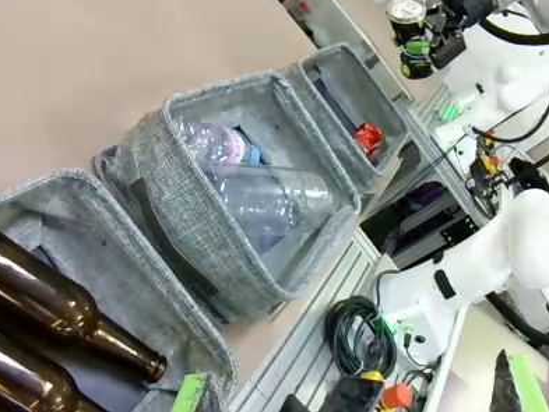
In this photo, does the spot at (78, 127) lie less than 0.23 m from the point the shot was taken from? Return a boolean. False
For this image, determine the depth of the spot at (281, 178). Round it. ~0.7 m
Could you check which is nearer to the camera, the spot at (437, 88) or the spot at (274, 215)? The spot at (274, 215)
Let me check the distance from the spot at (514, 106) to the spot at (274, 215). Round it. ~1.7 m
Give an estimate of the distance between the spot at (437, 88) and the spot at (496, 173). Round it. ~0.5 m
